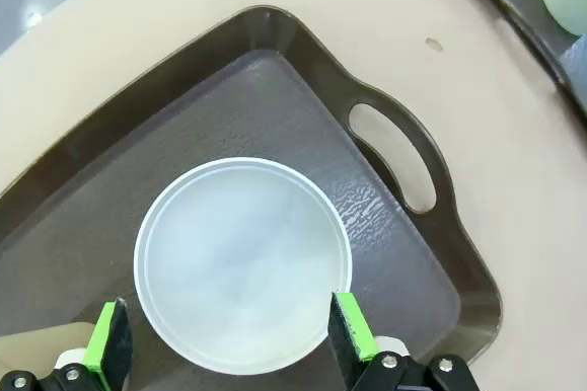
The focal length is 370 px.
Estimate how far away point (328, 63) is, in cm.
23.1
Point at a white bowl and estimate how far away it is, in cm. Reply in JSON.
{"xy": [243, 260], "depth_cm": 22.1}
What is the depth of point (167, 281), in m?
0.200
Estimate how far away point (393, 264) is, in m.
0.232
